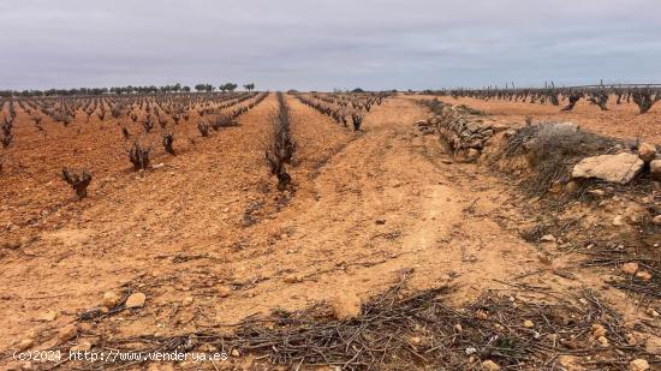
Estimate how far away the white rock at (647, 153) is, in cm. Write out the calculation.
Edge pixels: (637, 151), (657, 151)
Real size: about 25.0 cm
Size in pixels = 657 - 637 = 20 px
Focal length: about 500 px
Distance = focal length * real size / size in pixels = 500 * 25.0 / 20 = 625.0 cm
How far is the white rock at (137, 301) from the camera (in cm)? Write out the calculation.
Edge pixels: (125, 300), (145, 300)
Real size: about 18.5 cm
Size in pixels = 145 - 125 = 20 px
Distance = focal length * real size / size in pixels = 500 * 18.5 / 20 = 462.5 cm
